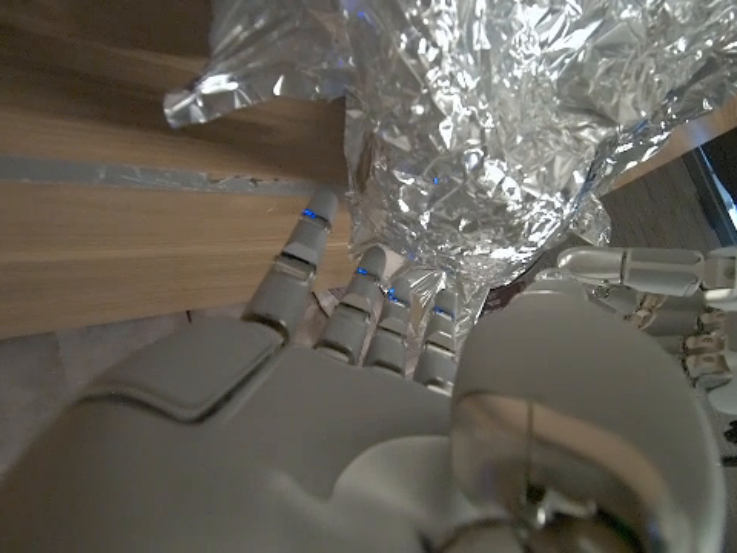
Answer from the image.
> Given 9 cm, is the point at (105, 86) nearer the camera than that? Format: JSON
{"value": false}
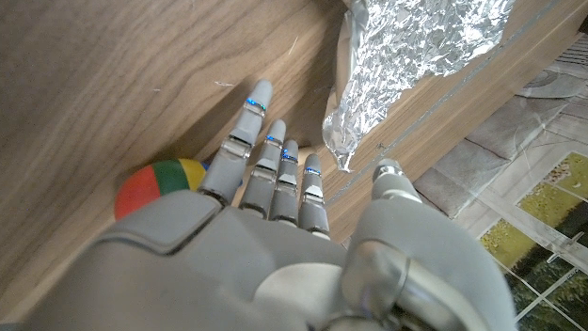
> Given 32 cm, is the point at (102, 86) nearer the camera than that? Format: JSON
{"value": true}
